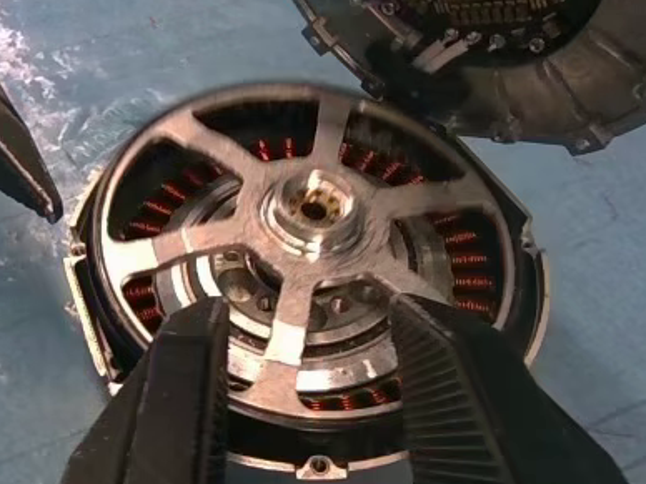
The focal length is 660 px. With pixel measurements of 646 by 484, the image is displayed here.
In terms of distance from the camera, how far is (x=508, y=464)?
0.07m

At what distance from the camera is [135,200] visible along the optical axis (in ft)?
0.40

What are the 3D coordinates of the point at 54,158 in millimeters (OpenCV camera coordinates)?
(-78, -24, 181)

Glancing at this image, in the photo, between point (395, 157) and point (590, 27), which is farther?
point (395, 157)

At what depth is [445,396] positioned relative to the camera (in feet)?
0.26

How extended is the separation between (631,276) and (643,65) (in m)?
0.08

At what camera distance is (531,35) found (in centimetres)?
11.9

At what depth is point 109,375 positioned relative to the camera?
108 mm

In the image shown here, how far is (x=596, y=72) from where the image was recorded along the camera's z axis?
114mm

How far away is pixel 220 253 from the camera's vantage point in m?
0.12

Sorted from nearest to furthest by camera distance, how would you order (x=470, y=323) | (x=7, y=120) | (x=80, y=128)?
(x=470, y=323)
(x=7, y=120)
(x=80, y=128)

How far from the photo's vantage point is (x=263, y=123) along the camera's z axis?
145 mm

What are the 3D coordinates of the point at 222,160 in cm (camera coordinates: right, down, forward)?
(-2.0, -1.6, 12.5)

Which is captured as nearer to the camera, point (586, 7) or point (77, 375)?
point (586, 7)

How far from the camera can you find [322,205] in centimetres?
12.2

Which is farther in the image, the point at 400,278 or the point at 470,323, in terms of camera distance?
the point at 400,278

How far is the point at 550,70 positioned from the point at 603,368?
0.235 feet

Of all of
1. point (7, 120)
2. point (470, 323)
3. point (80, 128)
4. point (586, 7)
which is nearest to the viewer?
point (470, 323)

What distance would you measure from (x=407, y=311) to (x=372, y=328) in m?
0.02

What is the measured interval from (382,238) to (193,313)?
0.04m

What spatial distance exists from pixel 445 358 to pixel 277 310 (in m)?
0.04

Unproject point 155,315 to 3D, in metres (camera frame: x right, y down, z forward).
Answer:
(-0.029, 0.013, 0.110)

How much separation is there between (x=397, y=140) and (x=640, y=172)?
0.09 meters
